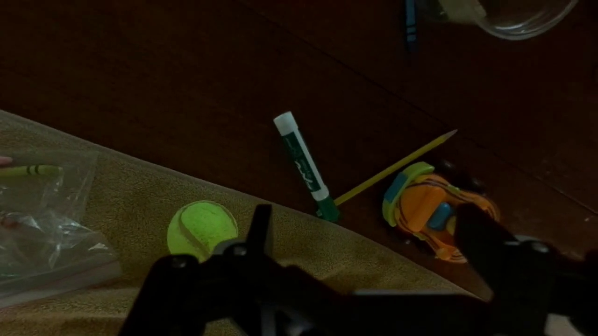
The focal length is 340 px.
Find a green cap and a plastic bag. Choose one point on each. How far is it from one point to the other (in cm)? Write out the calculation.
Green cap: at (329, 213), depth ≈ 35.2 cm
Plastic bag: at (57, 255), depth ≈ 30.7 cm
Gap across the image ≈ 24.9 cm
Depth gap = 35.2 - 30.7 = 4.5 cm
Total distance = √(gap across the image² + depth gap²) = √(24.9² + 4.5²) = 25.3 cm
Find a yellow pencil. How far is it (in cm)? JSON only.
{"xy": [443, 138], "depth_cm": 36.4}
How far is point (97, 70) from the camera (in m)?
0.297
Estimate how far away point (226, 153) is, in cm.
33.5
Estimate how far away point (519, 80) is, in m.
0.359
